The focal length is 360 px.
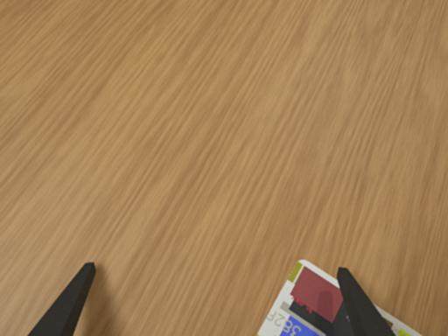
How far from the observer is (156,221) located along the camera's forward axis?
0.446ft

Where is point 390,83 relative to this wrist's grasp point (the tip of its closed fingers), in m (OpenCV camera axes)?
(0.082, -0.075, 0.048)

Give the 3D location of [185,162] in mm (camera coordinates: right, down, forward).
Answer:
(-15, -2, 147)

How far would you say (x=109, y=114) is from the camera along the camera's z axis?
0.15 meters

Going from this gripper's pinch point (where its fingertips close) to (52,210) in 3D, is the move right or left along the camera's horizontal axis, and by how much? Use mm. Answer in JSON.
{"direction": "left", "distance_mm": 61}

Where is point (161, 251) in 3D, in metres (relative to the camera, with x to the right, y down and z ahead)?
(-0.023, 0.030, 0.132)

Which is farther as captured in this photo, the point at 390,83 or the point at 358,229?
the point at 390,83

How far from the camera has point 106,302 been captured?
0.12 m

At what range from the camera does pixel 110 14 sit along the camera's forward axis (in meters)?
0.18

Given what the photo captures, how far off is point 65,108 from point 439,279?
6.38 inches

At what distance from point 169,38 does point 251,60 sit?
40mm

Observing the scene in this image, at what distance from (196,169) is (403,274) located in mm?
88

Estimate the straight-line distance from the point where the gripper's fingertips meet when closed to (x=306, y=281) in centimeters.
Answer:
3.3

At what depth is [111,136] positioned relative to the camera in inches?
5.88

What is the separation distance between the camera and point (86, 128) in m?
0.15

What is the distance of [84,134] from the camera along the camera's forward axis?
149 millimetres

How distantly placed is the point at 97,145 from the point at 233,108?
59 mm

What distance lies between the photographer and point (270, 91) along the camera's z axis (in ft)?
0.54

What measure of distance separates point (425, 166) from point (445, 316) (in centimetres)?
6.0

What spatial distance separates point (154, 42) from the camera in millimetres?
172

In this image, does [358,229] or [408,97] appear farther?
[408,97]

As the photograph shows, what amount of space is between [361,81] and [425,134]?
0.04m

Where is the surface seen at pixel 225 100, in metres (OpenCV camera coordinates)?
(0.001, -0.030, 0.162)
